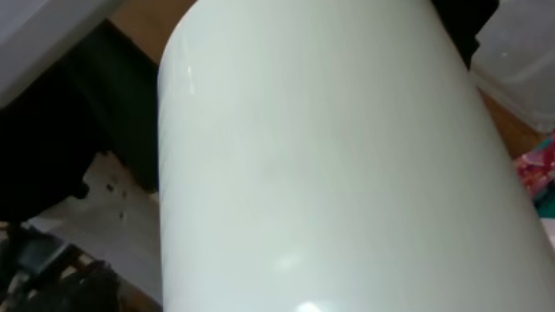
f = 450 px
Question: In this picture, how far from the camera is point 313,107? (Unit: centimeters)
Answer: I'd say 6.6 cm.

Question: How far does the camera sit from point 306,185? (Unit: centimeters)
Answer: I'd estimate 6.1 cm.

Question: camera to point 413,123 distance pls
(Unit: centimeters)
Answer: 6.5 cm or so.

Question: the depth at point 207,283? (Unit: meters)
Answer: Looks like 0.069 m.

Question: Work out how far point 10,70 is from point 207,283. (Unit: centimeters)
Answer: Close to 24.8 cm.

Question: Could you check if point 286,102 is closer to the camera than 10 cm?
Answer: Yes

